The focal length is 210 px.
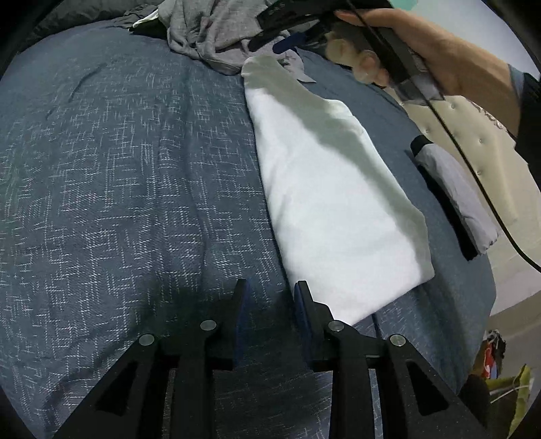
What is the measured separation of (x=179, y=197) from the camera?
12.5 centimetres

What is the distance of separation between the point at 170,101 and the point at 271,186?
129 mm

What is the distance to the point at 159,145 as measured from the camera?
5.17 inches

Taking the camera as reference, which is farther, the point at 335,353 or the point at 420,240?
the point at 420,240

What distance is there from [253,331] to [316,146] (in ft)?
0.560

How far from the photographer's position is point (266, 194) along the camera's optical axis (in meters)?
0.158

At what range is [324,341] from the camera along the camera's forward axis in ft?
0.236

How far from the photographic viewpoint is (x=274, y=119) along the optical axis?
0.625 ft

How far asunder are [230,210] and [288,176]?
0.055 meters

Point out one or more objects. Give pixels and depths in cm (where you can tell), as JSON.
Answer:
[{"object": "folded white garment", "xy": [331, 189], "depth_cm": 17.3}, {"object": "blue flecked bedspread", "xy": [118, 169], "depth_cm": 11.0}, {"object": "black cable", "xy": [476, 179]}]

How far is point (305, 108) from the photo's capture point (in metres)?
0.211

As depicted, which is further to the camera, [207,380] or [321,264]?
[321,264]

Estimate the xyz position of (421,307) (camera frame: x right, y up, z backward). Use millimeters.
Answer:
(180, -91, -191)

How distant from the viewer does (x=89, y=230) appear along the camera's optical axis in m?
0.090

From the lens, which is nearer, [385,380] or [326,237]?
[385,380]

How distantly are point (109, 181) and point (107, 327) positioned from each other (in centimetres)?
8.9

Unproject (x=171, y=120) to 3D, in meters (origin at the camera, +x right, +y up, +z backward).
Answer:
(-0.083, 0.093, -0.145)

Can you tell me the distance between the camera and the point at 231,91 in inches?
8.26
